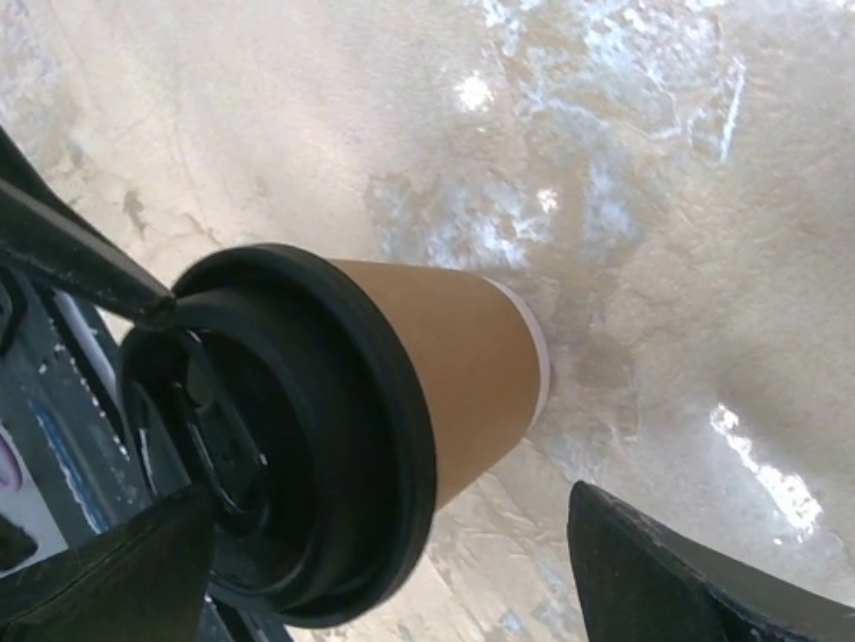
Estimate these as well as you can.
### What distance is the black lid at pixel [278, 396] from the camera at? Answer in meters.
Roughly 0.130 m.

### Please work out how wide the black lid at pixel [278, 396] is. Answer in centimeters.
5.0 cm

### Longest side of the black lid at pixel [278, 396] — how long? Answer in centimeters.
I'd say 8.4 cm.

